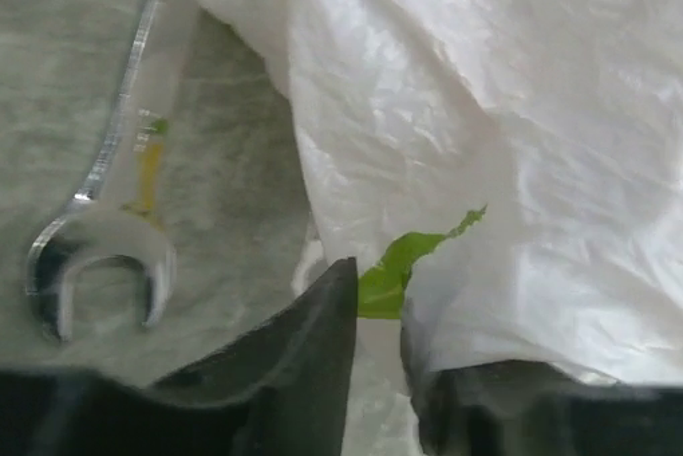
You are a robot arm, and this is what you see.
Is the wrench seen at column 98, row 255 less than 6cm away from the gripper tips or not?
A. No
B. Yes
A
